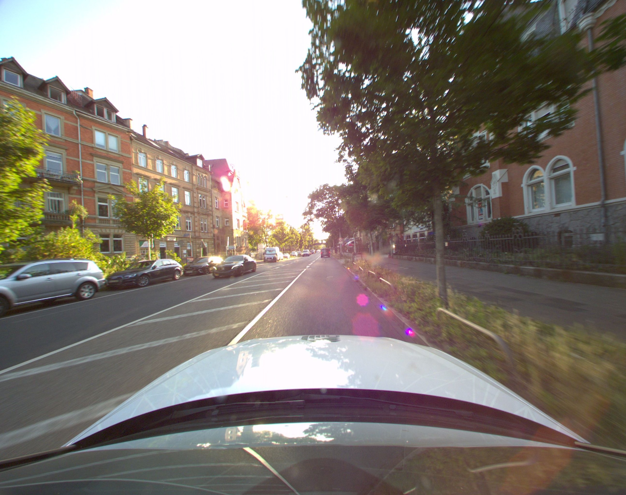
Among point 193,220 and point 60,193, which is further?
point 193,220

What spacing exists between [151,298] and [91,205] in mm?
24134

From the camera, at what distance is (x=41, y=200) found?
384 inches

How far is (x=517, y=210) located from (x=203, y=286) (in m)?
19.1

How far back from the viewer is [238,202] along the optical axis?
160 ft

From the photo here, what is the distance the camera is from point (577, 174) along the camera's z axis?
37.2ft

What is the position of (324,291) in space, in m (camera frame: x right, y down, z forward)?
(0.28, 1.61, 8.50)

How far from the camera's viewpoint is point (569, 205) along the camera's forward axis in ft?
39.3

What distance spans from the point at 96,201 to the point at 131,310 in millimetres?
26348

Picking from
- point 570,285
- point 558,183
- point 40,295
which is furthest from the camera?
point 558,183

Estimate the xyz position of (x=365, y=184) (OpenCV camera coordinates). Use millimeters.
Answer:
(1266, -1608, 6177)

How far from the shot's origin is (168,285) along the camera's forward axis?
42.9 feet

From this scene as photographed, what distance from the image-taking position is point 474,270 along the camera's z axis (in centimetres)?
991

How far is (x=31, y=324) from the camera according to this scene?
19.2ft

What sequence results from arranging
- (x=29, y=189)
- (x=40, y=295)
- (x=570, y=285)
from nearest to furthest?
(x=570, y=285)
(x=40, y=295)
(x=29, y=189)

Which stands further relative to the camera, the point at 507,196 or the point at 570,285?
the point at 507,196

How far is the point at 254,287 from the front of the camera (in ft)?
33.2

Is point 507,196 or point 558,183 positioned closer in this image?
point 558,183

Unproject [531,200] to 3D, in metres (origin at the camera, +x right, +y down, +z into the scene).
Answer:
(12.96, -2.75, 14.15)

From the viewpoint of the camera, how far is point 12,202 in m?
8.80

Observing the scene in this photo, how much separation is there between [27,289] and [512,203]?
23869 millimetres

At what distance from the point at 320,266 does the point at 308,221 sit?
2097 centimetres

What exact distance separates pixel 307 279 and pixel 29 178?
12800 millimetres
